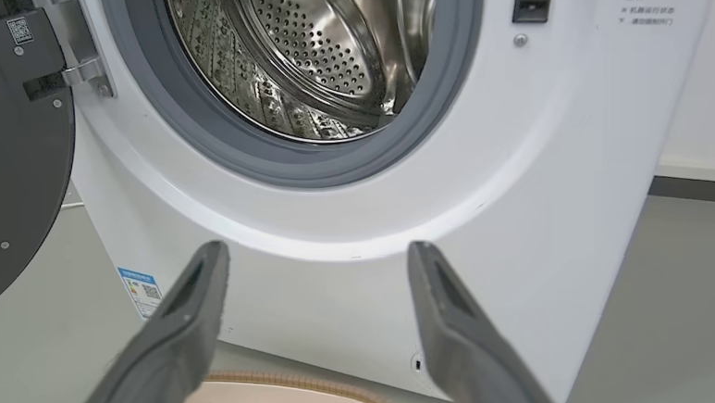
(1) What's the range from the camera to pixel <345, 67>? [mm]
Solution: 785 mm
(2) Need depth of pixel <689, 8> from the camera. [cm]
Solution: 28.8 cm
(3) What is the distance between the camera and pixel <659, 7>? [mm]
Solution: 292 mm
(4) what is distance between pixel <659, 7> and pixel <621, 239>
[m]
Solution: 0.172 m
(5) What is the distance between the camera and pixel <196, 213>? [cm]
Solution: 52.5 cm
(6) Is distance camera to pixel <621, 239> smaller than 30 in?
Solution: yes
